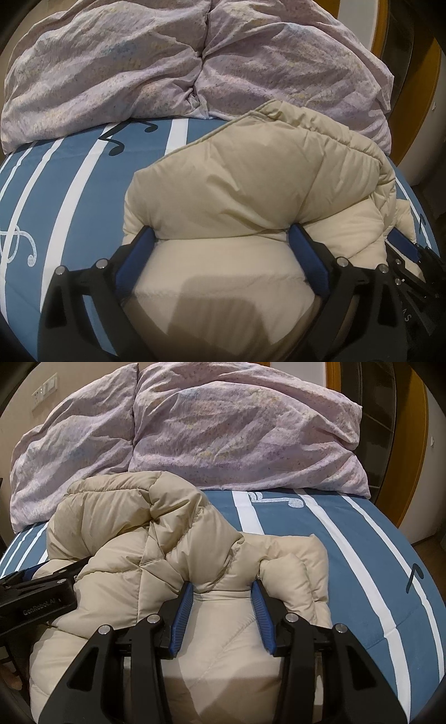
more remote of the spot at pixel x=170, y=66 and the puffy beige jacket at pixel x=250, y=189 ... spot at pixel x=170, y=66
extra camera distance the spot at pixel x=128, y=130 compared to the spot at pixel x=200, y=193 (centimetres) ... 16.6
nearest pick (the spot at pixel x=338, y=90, the spot at pixel x=174, y=312) ... spot at pixel x=174, y=312
the spot at pixel x=111, y=90 depth estimate (centimetres) ... 21.2
